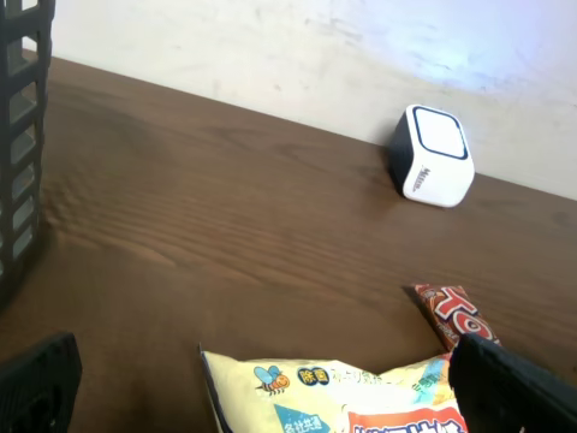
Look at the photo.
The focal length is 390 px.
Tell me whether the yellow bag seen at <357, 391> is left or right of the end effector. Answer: Looks like right.
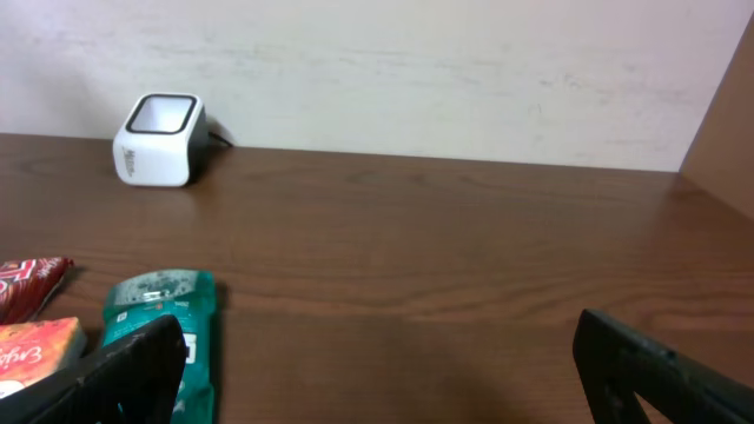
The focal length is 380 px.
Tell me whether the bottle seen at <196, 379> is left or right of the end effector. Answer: Looks like left.
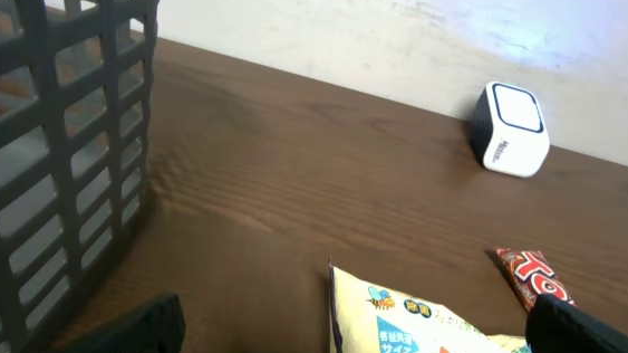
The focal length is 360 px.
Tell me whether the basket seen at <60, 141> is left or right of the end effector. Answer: Looks like left.
